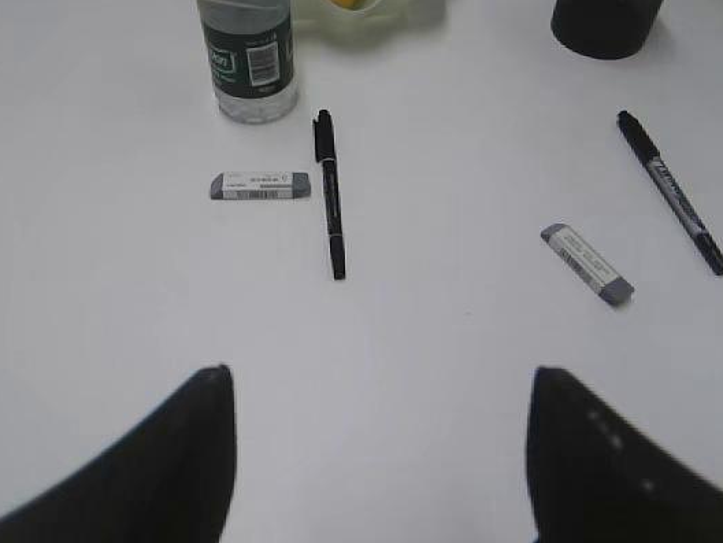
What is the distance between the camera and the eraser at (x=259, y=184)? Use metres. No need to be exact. Depth: 0.44 metres.
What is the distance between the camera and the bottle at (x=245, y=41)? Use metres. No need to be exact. Depth: 0.42 metres.
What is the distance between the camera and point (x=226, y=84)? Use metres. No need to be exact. Depth: 0.45 metres.
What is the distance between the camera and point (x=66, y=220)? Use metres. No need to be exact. Depth: 0.43 metres.
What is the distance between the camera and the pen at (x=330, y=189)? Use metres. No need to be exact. Depth: 0.44 metres.
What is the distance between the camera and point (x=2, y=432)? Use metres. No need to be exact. Depth: 0.35 metres.
